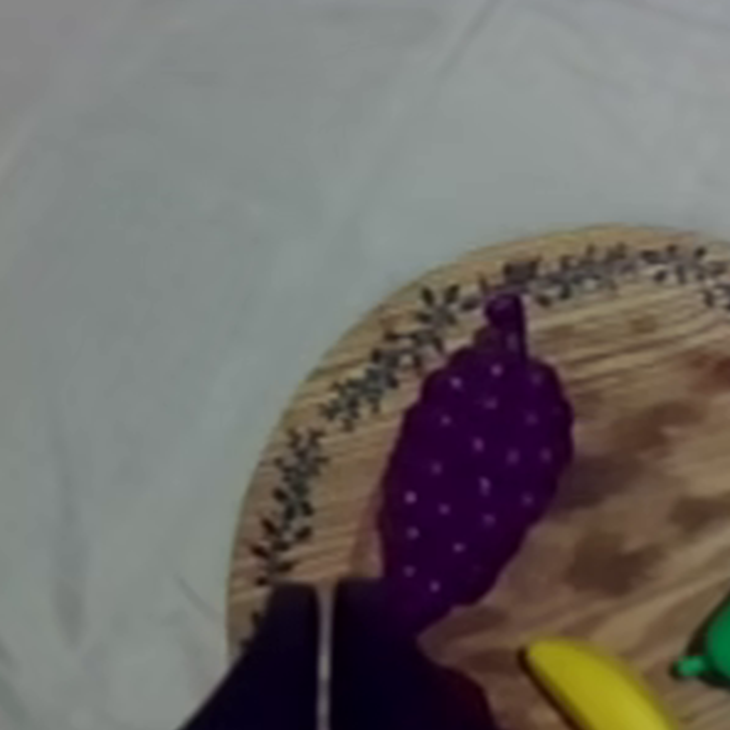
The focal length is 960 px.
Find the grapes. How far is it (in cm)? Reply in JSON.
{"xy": [479, 469], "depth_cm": 35.6}
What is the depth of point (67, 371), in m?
0.473
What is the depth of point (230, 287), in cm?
46.2
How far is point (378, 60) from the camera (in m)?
0.475
